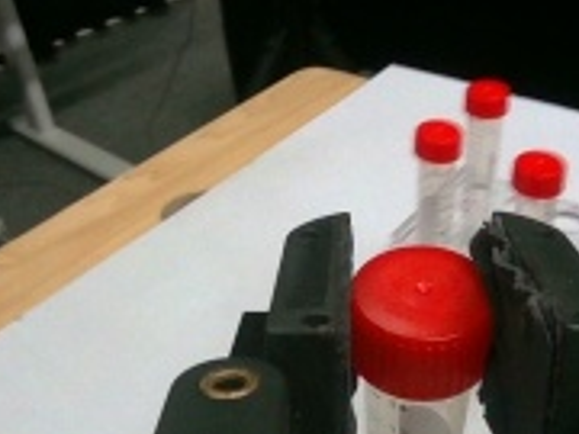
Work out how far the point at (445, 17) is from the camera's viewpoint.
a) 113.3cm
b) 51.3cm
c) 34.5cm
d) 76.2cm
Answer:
a)
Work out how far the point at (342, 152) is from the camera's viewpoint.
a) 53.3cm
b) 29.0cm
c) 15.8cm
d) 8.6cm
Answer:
a)
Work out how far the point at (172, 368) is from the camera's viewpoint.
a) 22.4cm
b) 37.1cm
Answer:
b)
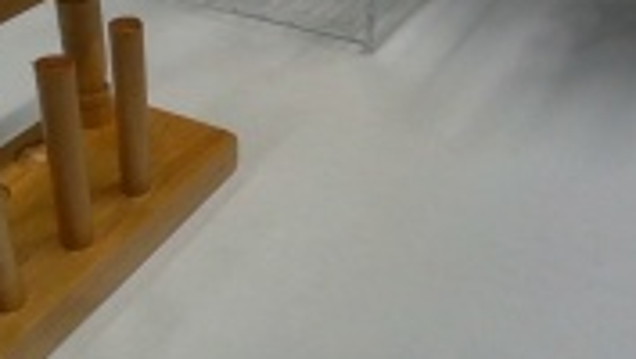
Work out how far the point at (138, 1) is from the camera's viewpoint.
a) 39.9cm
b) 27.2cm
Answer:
a)
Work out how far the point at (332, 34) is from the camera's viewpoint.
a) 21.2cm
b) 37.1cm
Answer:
b)
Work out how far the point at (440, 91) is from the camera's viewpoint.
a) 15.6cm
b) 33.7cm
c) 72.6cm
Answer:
b)
